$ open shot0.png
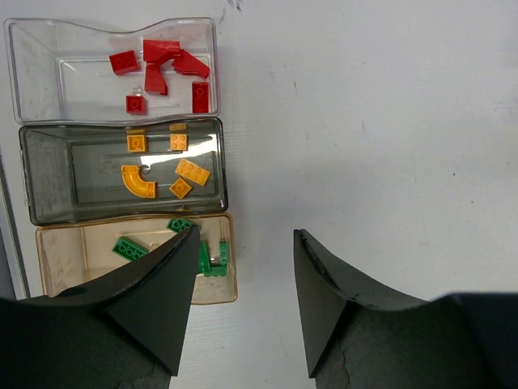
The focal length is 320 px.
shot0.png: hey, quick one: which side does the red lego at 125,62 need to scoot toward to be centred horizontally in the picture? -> right
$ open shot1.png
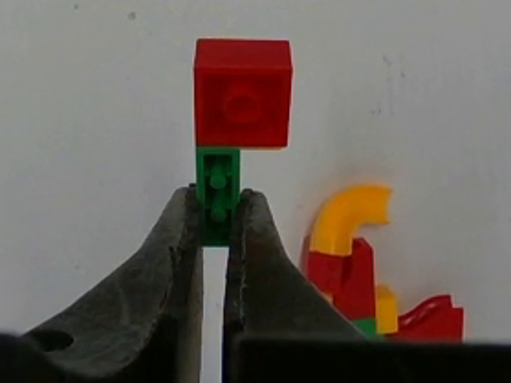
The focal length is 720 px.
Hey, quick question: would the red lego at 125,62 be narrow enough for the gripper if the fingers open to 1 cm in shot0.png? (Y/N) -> N
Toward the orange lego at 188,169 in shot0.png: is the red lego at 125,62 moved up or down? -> down
